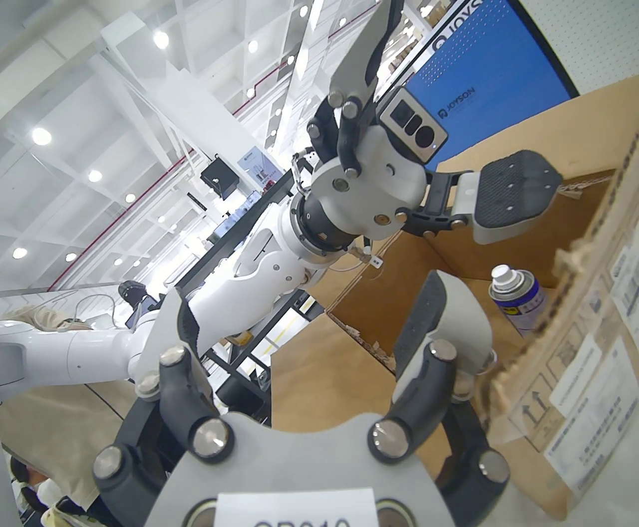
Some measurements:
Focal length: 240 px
Question: camera distance: the point at [105, 485] less than the point at [173, 57]? Reply YES or NO.
Answer: YES

Question: Where along the depth axis is the point at [125, 91], counting from the camera (cm)? Roughly is fine. Answer in a sentence.
Answer: Its depth is about 361 centimeters.

Question: Which is the more distant of the point at [73, 178] and the spray can at [516, 299]? Answer in a sentence.
Answer: I'd go with the point at [73, 178].

